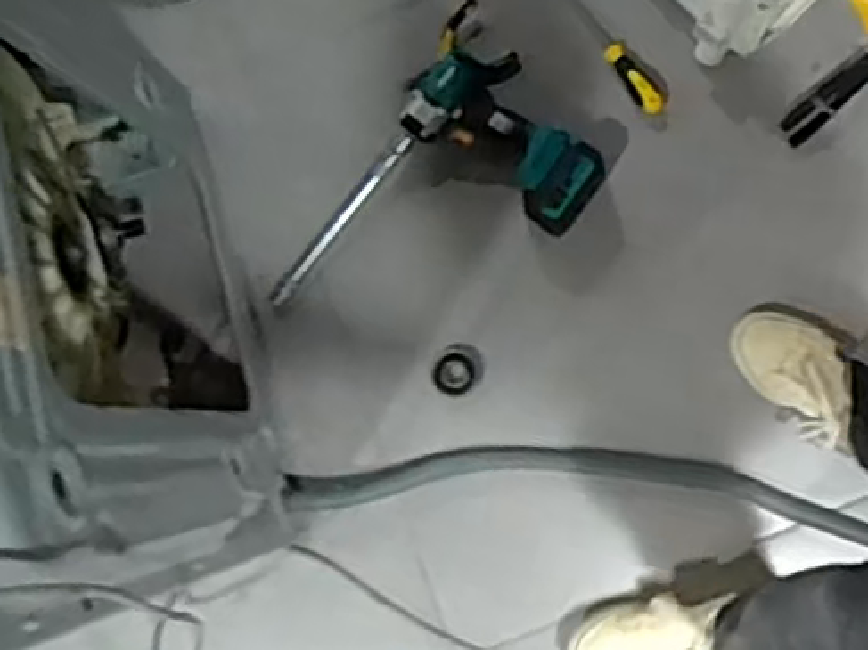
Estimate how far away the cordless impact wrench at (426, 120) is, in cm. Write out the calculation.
Edge pixels: (475, 0), (274, 308)
Actual span across the view ≈ 45.6 cm
Span in the image = √((475 − 274)² + (308 − 0)²) = 368 px
Focal length ≈ 1080 px
Distance from the camera = focal length × actual span / span in the image = 1080 × 45.6 / 368 = 133.8 cm
